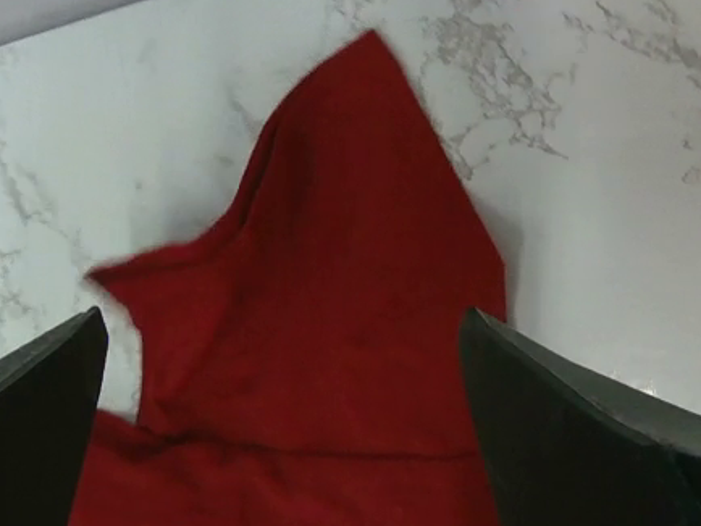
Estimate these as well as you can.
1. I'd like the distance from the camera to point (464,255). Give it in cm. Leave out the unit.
26.2
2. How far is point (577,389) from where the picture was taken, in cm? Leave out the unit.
9.9
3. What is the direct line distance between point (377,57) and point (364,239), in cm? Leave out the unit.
7.8
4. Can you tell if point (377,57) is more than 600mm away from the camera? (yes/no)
No.
